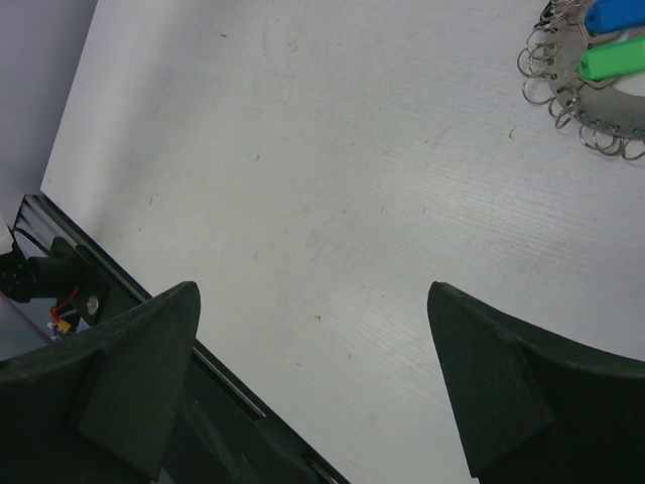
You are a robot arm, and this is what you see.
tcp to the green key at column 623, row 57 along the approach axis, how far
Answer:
175 millimetres
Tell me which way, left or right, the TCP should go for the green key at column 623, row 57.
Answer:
Right
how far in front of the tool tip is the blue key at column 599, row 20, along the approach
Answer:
201 millimetres
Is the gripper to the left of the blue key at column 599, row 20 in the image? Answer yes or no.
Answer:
Yes
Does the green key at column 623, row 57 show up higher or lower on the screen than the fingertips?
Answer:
Higher
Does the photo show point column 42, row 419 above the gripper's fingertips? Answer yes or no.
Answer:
No
